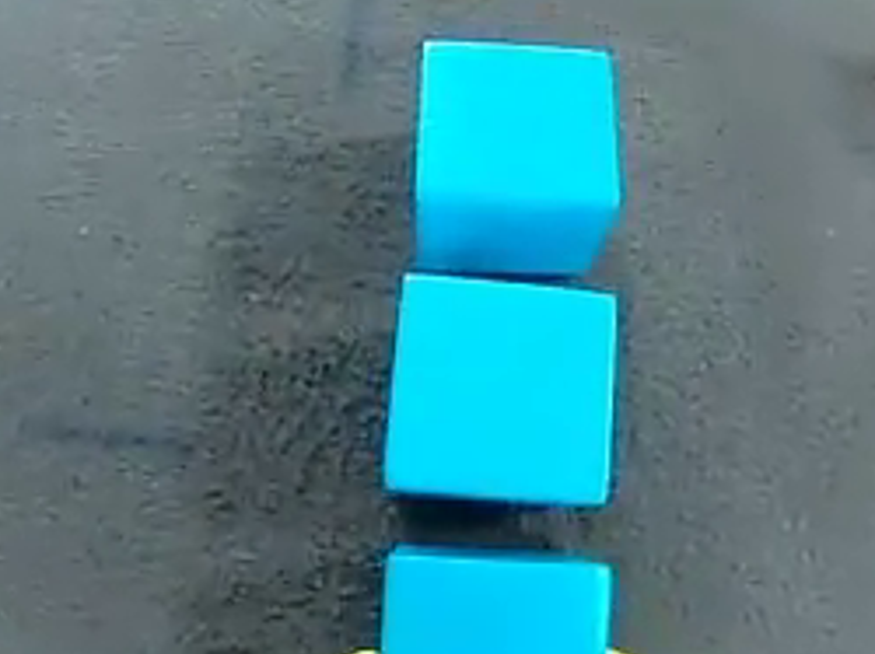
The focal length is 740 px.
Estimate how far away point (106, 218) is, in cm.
12.9
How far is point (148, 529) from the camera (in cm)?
11.8
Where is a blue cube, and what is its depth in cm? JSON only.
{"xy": [516, 176], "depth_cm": 10.5}
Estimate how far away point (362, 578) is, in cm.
12.0
